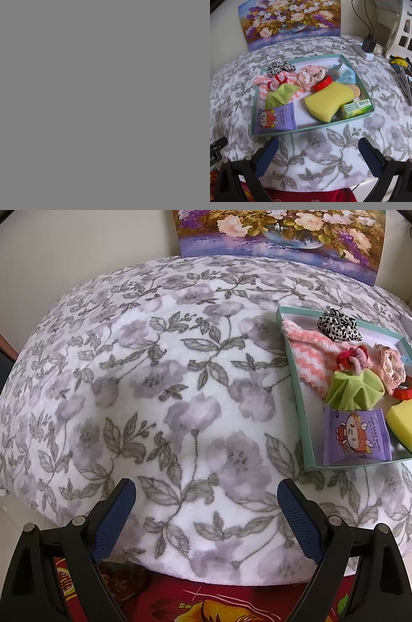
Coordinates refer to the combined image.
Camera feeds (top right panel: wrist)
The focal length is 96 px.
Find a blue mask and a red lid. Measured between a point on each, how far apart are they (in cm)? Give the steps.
Blue mask: pixel (347, 74), depth ≈ 20.5 cm
Red lid: pixel (322, 84), depth ≈ 20.8 cm
Gap in the image plane ≈ 6.3 cm
Depth gap = 20.8 - 20.5 = 0.3 cm
Straight-line distance = √(gap in the image plane² + depth gap²) = √(6.3² + 0.3²) = 6.3 cm
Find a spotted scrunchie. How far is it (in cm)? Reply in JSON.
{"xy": [280, 68], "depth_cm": 21.9}
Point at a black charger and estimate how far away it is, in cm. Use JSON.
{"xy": [368, 46], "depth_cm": 27.7}
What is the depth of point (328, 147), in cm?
18.9
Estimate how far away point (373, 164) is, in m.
0.068
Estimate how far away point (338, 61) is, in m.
0.312
